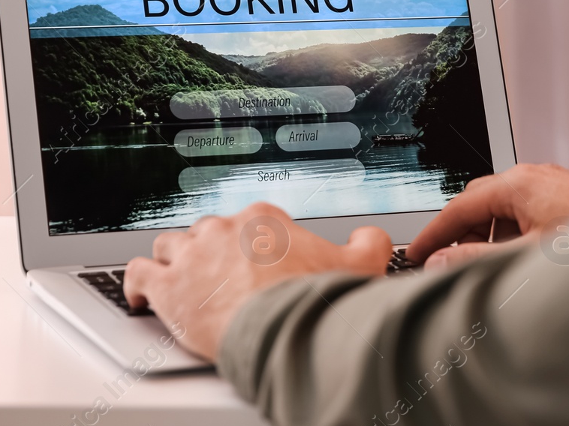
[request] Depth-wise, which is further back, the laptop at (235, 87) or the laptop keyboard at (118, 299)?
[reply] The laptop, by depth.
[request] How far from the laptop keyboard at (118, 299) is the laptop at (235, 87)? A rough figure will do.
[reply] Straight line: 21 centimetres.
